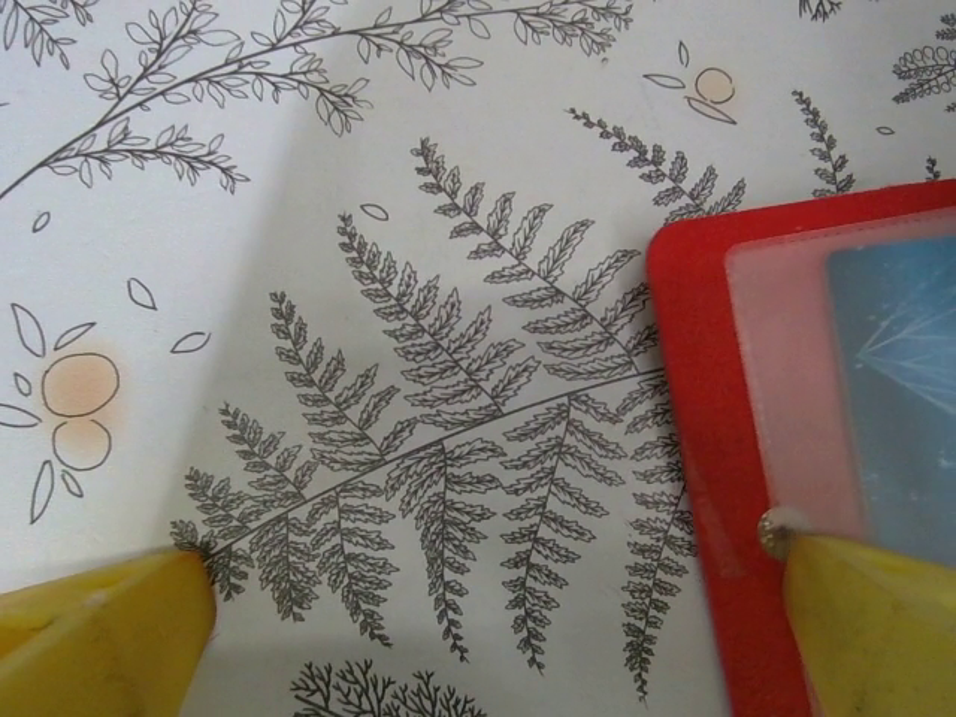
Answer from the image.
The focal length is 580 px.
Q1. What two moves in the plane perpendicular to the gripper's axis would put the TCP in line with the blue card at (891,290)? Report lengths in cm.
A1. 6.7 cm right and 4.0 cm up

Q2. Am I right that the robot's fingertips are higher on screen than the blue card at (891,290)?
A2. no

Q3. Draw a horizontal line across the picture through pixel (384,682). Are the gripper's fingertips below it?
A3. no

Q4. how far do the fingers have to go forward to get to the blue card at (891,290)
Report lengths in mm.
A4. roughly 23 mm

